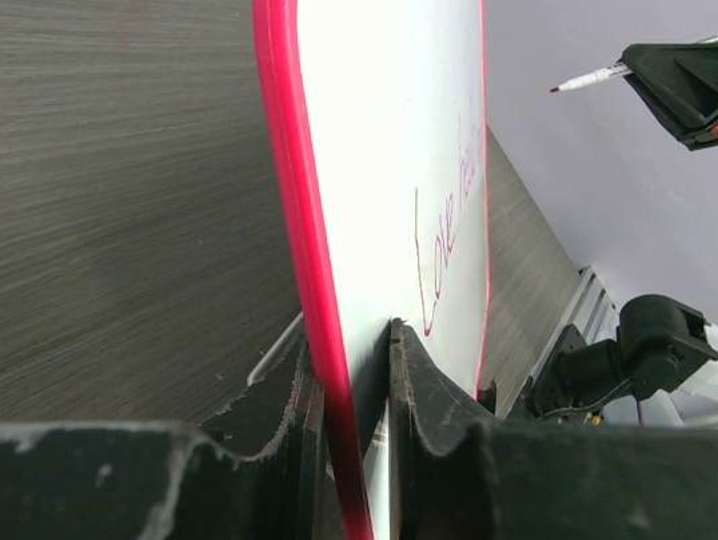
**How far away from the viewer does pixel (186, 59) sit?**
Close to 0.383 m.

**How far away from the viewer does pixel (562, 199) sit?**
Close to 0.819 m.

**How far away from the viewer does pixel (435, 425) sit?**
Close to 0.077 m.

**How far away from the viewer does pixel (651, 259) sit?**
Close to 0.782 m.

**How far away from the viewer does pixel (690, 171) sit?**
Close to 0.719 m.

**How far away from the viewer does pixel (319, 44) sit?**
Close to 0.095 m.

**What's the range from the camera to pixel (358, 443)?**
About 0.117 m from the camera.

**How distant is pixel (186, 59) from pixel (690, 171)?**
I'd say 0.679 m.

